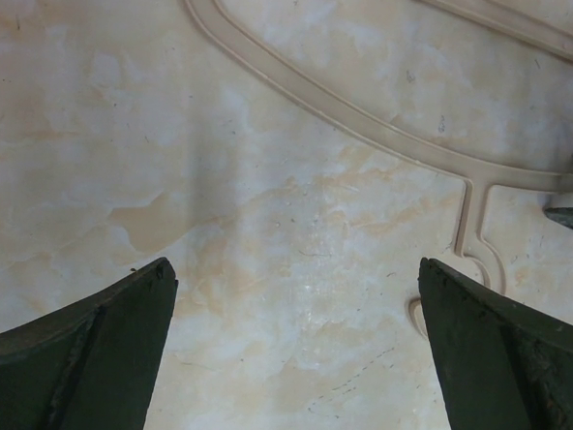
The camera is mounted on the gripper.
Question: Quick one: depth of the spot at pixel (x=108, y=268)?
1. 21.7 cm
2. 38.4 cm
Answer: 1

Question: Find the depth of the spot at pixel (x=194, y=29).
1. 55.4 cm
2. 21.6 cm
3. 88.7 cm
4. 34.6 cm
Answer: 2

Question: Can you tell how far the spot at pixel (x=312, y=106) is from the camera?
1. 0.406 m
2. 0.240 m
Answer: 2

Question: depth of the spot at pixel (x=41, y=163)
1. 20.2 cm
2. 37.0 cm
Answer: 1

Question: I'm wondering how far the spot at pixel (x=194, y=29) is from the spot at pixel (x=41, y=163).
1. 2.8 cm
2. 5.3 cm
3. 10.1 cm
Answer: 3

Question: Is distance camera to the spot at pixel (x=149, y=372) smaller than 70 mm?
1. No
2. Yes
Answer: 1

